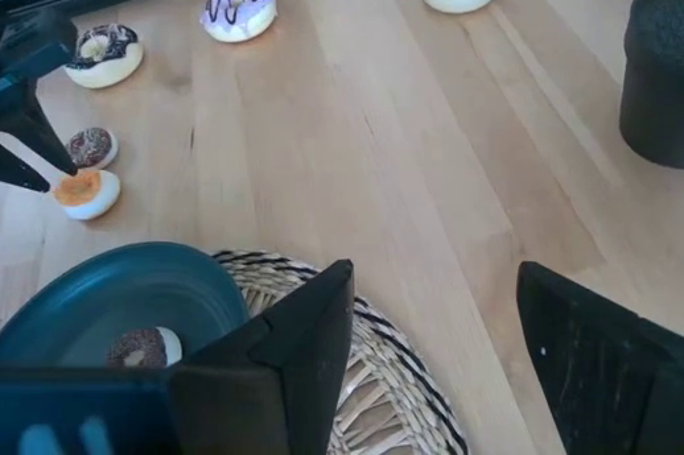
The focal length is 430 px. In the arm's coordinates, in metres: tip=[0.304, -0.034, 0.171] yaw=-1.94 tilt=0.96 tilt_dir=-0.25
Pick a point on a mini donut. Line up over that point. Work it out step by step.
Mini donut: pixel (87, 191)
Going straight down, the gripper lands at: (464, 413)
Error right in the picture ~ -0.311 m
Error up in the picture ~ 0.177 m
Picture right, in the arm's axes = (cos(yaw), sin(yaw)) = (cos(-1.94), sin(-1.94)) = (-0.361, -0.933)
Picture up, in the arm's axes = (-sin(yaw), cos(yaw)) = (0.933, -0.361)
Move = error right * picture right + error up * picture up = -0.311 * (-0.361, -0.933) + 0.177 * (0.933, -0.361) = (0.277, 0.226) m
Goal = tip + move = (0.304, -0.034) + (0.277, 0.226) = (0.581, 0.192) m
Length of the move = sqrt(0.277**2 + 0.226**2) = 0.357 m
Lined up before the move (within 0.02 m)? 0.357 >= 0.02, so no
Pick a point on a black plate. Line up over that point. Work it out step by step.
Black plate: pixel (152, 284)
Going straight down, the gripper lands at: (464, 413)
Error right in the picture ~ -0.220 m
Error up in the picture ~ 0.086 m
Picture right, in the arm's axes = (cos(yaw), sin(yaw)) = (cos(-1.94), sin(-1.94)) = (-0.361, -0.933)
Picture up, in the arm's axes = (-sin(yaw), cos(yaw)) = (0.933, -0.361)
Move = error right * picture right + error up * picture up = -0.220 * (-0.361, -0.933) + 0.086 * (0.933, -0.361) = (0.160, 0.174) m
Goal = tip + move = (0.304, -0.034) + (0.160, 0.174) = (0.464, 0.140) m
Length of the move = sqrt(0.160**2 + 0.174**2) = 0.236 m
Lined up before the move (within 0.02 m)? 0.236 >= 0.02, so no
